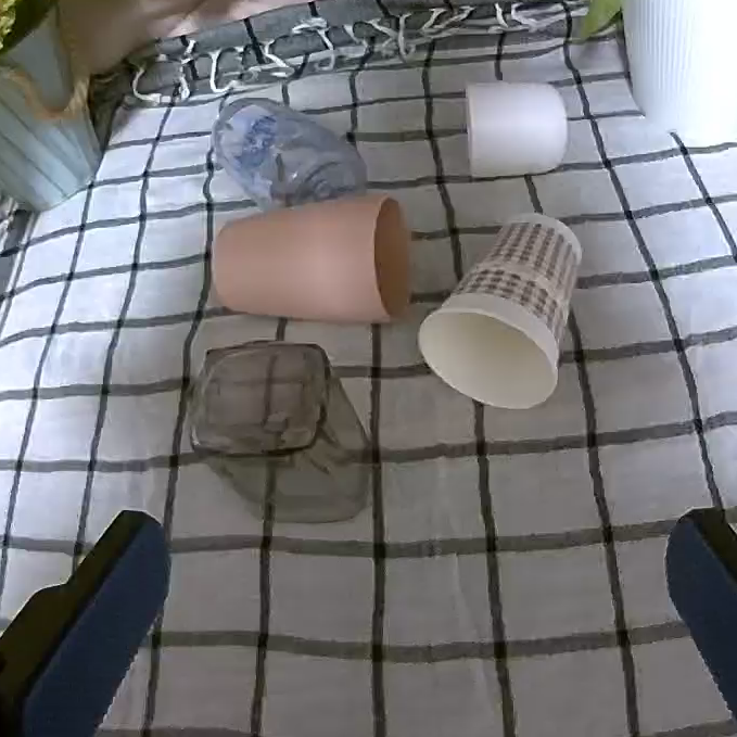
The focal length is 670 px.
Q1. which of the white cup @ <512, 127> and the patterned paper cup @ <507, 305> does the camera see from farther away
Tell me briefly.
A1. The white cup is further.

Q2. which of the checked cloth and the sunflower pot @ <21, 121> does the camera see from farther away
Tell me briefly.
A2. The sunflower pot is further.

Q3. please estimate depth for the pink cup @ <306, 261>
[cm] Round it. Tell me briefly.
A3. It's about 36 cm away.

Q4. Is the patterned paper cup @ <507, 305>'s width under 9.3 cm?
A4. yes

Q5. Looking at this photo, what's the depth of the white plant pot @ <714, 42>? [cm] Round it. Tell me briefly.
A5. Maybe 38 cm.

Q6. If I drew a straight line from the sunflower pot @ <21, 121> to the patterned paper cup @ <507, 305>, how long would it be? [cm] Round it. Tell me briefly.
A6. Close to 41 cm.

